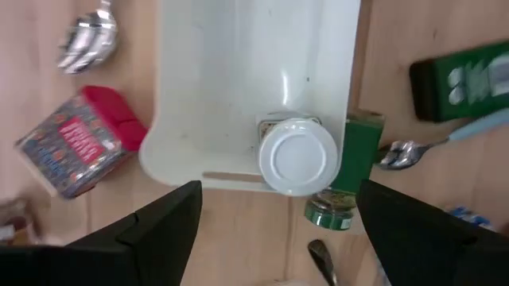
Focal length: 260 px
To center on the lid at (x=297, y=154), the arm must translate right.
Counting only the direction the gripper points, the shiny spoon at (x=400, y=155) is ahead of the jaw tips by 13 cm.
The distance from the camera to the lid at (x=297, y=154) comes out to 14 cm.
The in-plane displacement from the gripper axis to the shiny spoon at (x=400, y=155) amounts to 13 cm right and 4 cm down.
